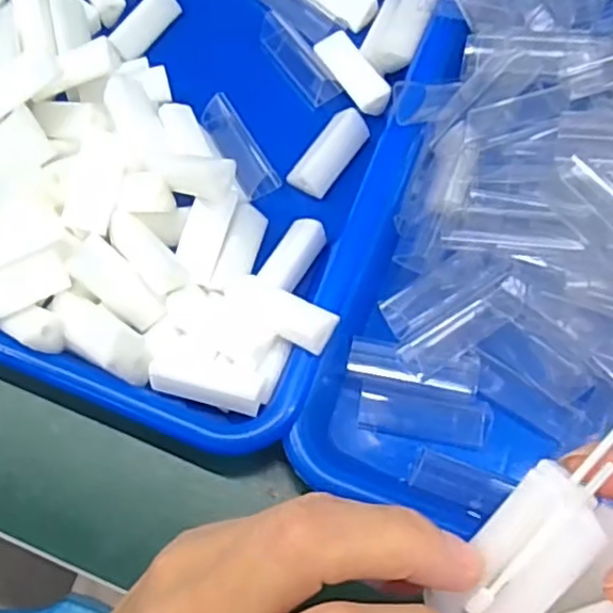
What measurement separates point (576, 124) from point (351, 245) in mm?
113

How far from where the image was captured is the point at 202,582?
162mm

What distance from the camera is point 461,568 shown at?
0.561 ft

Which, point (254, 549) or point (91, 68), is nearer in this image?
point (254, 549)

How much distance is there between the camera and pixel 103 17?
36.6cm

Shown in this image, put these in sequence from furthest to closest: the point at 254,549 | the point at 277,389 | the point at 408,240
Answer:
the point at 408,240
the point at 277,389
the point at 254,549

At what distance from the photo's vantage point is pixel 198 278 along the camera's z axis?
0.30 m

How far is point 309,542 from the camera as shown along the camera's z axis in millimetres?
151

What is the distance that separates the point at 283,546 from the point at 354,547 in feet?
0.05

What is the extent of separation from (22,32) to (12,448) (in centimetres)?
51.0

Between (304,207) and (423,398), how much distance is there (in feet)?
0.36

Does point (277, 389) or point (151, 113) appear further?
point (151, 113)

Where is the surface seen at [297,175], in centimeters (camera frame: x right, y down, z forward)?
(-0.5, -6.3, 33.1)

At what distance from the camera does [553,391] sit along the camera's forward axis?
0.30m

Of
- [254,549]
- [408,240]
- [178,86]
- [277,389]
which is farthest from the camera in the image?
[178,86]

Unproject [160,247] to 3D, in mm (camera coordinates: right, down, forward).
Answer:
(-66, -26, 300)

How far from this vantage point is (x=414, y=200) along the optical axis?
1.042 ft

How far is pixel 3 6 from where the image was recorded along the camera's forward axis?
1.128 ft

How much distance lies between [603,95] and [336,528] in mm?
246

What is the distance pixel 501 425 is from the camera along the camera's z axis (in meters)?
0.30

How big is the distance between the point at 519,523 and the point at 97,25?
12.87 inches

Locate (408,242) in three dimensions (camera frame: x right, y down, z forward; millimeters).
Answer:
(45, -28, 308)
